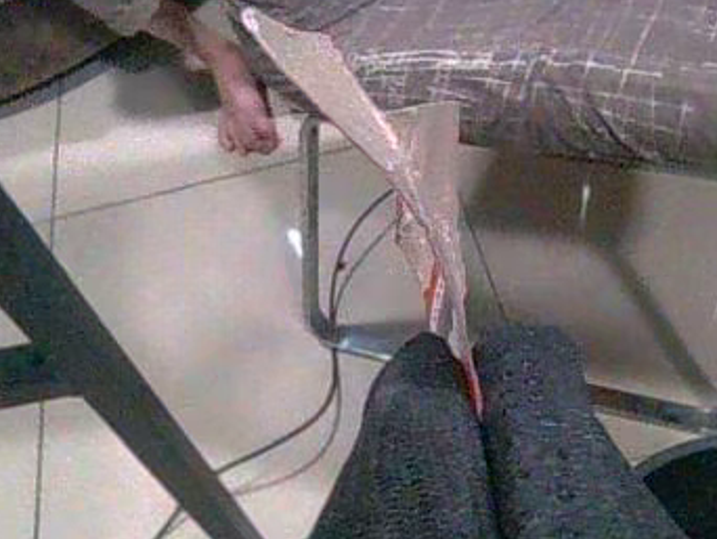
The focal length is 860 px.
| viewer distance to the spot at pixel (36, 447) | 37.2 inches |
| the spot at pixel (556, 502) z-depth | 2.5 inches |
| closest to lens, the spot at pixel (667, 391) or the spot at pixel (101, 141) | the spot at pixel (667, 391) |
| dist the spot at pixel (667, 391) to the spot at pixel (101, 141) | 32.4 inches |
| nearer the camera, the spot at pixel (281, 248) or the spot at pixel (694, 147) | the spot at pixel (694, 147) |
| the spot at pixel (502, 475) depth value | 2.7 inches |
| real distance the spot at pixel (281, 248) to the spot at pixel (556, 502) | 39.5 inches |
